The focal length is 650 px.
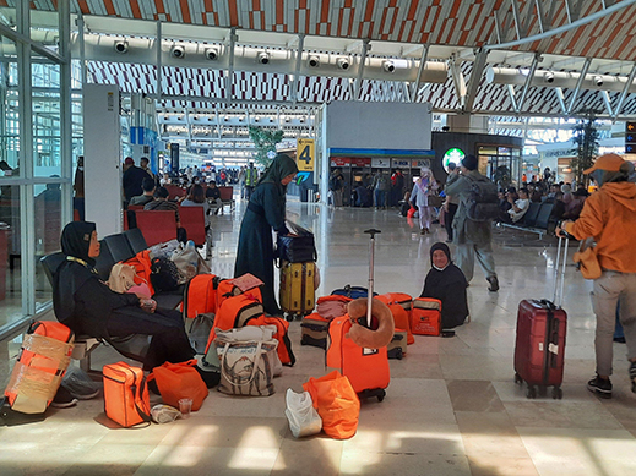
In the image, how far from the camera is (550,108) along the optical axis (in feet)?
109

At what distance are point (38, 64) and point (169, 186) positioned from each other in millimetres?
13498

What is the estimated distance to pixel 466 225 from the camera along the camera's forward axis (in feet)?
24.2

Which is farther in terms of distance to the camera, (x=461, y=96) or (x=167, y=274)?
(x=461, y=96)

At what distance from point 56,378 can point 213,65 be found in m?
18.5

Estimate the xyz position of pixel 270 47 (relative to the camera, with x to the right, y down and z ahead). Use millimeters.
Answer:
(-1595, -6392, 21716)

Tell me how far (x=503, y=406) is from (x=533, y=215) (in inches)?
462

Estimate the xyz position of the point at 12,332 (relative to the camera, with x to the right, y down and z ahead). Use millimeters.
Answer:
(-2570, 795, 5507)

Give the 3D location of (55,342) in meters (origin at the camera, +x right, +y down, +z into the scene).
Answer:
(-1.45, 0.58, 3.62)

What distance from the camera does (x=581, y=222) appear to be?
13.3ft

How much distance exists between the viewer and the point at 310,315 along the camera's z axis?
18.0 feet

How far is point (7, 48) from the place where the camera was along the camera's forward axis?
5.64 meters

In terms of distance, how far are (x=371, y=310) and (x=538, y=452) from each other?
125cm

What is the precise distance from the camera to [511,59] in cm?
2355

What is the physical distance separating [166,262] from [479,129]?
28315 mm

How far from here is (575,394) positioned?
4084 millimetres

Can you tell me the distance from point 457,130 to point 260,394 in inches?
956

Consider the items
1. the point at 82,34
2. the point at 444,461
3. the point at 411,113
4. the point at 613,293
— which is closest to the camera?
the point at 444,461

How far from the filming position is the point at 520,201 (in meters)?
15.6

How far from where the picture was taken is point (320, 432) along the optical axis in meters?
3.40

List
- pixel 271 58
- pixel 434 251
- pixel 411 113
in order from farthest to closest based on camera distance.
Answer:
pixel 411 113
pixel 271 58
pixel 434 251

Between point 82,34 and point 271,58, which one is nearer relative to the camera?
point 82,34

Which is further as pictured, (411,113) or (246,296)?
(411,113)
